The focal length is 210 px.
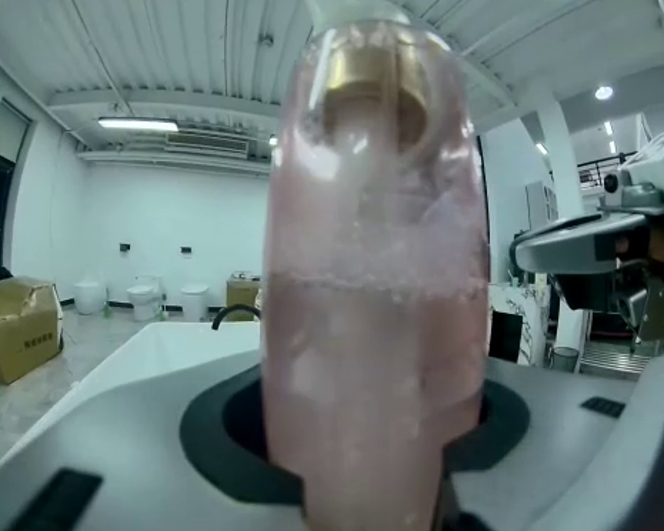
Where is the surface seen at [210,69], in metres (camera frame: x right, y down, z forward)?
(-1.300, -1.945, 1.535)

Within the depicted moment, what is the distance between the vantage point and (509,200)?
2188mm

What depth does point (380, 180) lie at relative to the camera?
5.8 centimetres

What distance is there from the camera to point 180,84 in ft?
5.501

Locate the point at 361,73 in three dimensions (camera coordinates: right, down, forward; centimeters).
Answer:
(0.9, -6.3, 5.4)

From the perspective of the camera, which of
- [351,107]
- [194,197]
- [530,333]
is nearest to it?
[351,107]

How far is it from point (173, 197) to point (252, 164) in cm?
148.0

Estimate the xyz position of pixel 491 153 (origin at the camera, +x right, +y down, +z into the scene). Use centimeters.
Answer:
(202.1, -139.4, 208.0)

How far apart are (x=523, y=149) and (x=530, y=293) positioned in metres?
2.978

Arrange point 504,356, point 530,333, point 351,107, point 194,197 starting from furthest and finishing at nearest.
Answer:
1. point 194,197
2. point 504,356
3. point 530,333
4. point 351,107

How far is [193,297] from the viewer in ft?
9.238

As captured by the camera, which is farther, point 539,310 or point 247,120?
point 247,120

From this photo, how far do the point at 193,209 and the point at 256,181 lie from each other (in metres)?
1.193

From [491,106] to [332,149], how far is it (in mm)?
2932

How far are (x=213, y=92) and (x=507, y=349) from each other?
3.951m

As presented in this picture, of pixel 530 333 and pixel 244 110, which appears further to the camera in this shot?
pixel 244 110

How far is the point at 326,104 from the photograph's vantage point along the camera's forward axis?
0.060 meters

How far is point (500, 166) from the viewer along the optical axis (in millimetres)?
2140

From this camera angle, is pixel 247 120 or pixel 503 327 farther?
pixel 247 120

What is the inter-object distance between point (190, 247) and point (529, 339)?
4.466 meters

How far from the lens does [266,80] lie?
1.783 meters

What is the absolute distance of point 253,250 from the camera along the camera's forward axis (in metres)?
3.712

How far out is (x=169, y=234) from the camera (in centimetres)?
316.3
